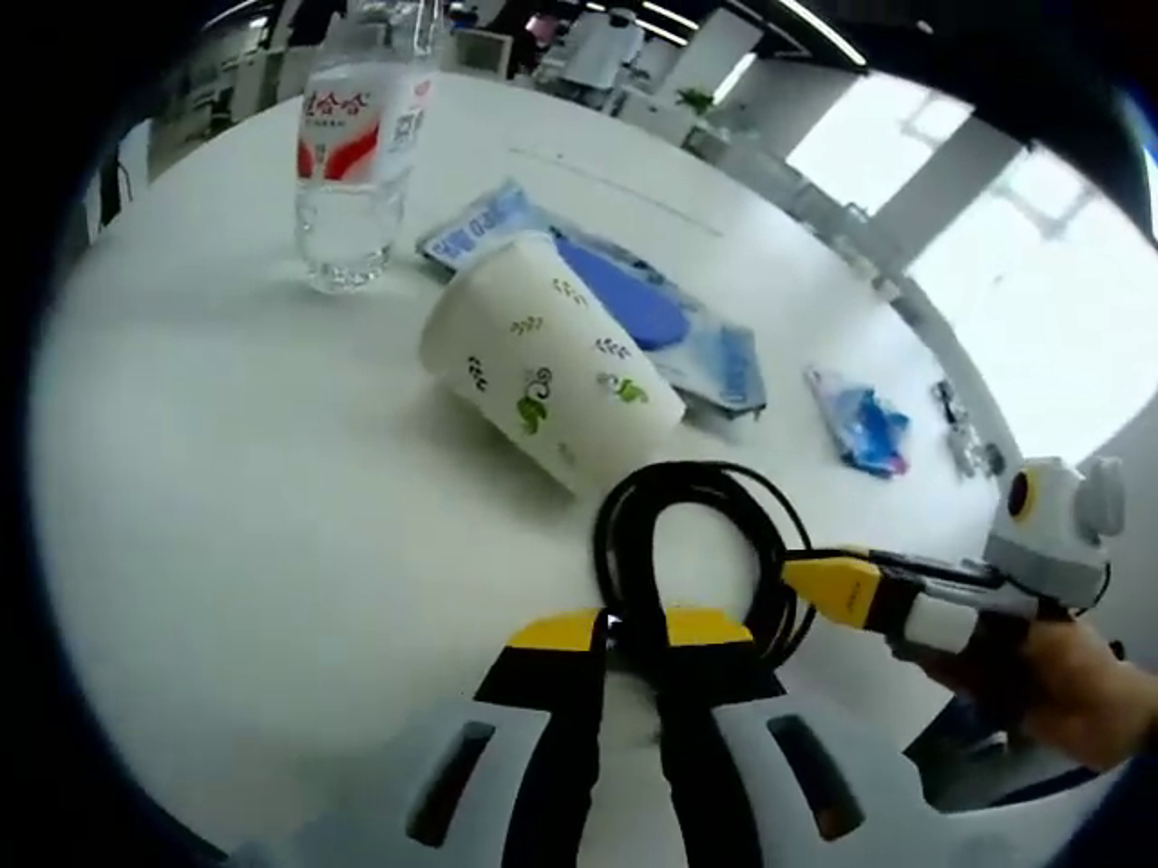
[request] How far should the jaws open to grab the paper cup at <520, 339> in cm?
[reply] 5.2
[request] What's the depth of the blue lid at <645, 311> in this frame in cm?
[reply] 23.0
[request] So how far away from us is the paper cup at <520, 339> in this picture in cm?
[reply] 11.0
